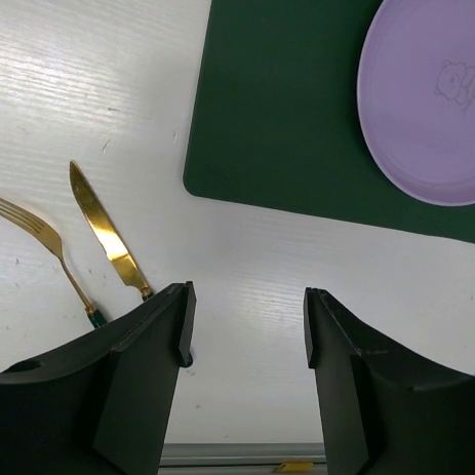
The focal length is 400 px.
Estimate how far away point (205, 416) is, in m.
0.395
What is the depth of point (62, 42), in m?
0.263
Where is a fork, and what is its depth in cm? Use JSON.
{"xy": [6, 209], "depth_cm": 28.2}
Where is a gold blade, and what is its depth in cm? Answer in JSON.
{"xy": [117, 253], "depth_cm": 31.8}
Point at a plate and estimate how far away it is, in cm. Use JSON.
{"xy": [469, 87], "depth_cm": 34.0}
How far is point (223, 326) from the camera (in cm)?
36.6
